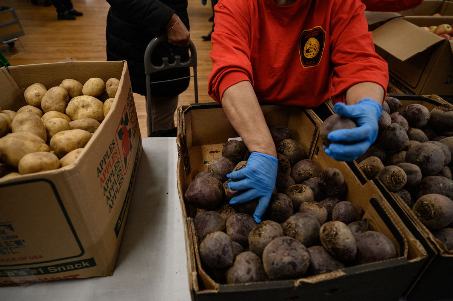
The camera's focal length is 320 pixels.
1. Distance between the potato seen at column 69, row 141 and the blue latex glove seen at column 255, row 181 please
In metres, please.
0.386 m
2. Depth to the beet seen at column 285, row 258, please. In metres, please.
0.541 m
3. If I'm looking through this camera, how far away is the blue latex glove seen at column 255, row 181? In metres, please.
0.680 m
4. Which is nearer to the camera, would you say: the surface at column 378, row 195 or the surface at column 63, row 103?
the surface at column 378, row 195
